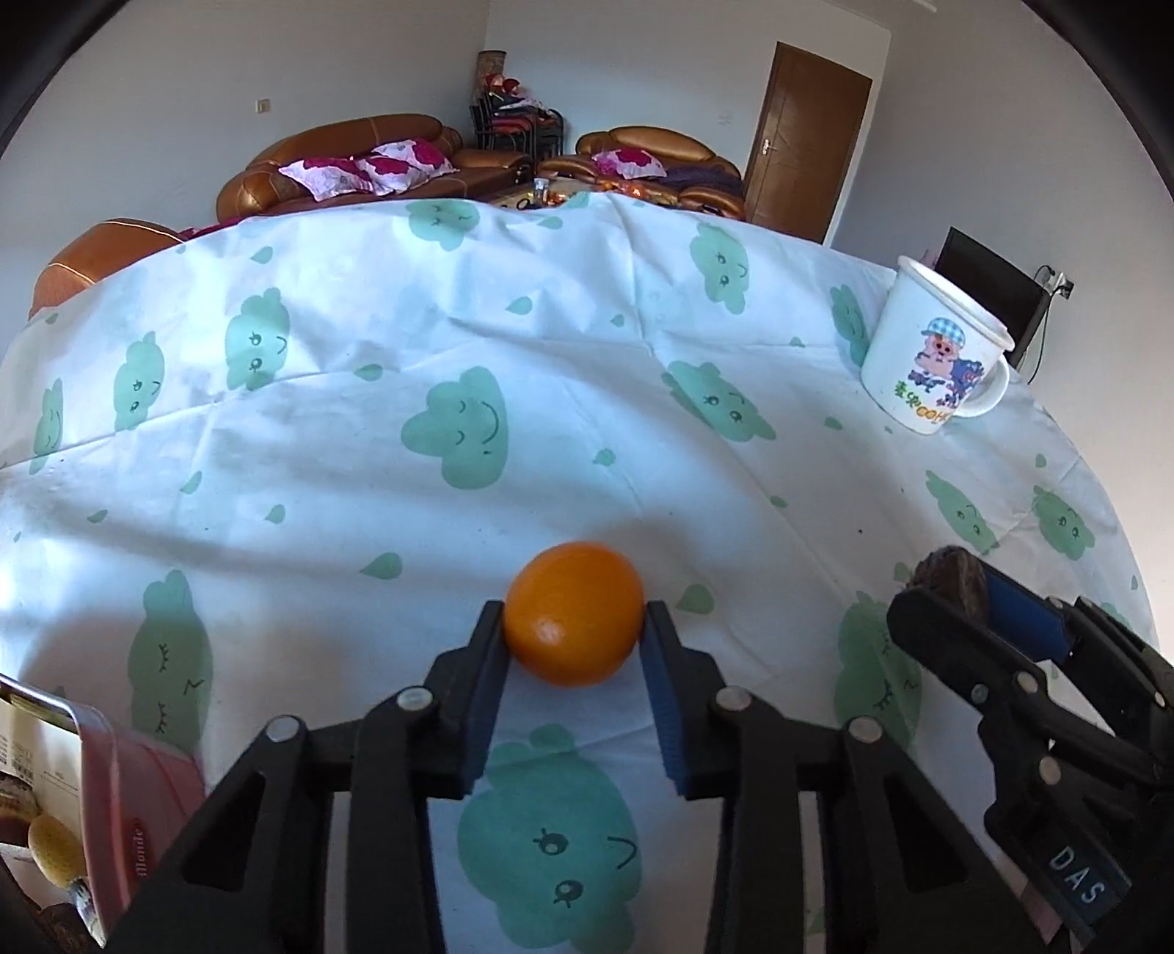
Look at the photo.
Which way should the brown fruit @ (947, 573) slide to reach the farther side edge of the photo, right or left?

left

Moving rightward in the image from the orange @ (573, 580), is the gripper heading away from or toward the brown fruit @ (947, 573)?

toward

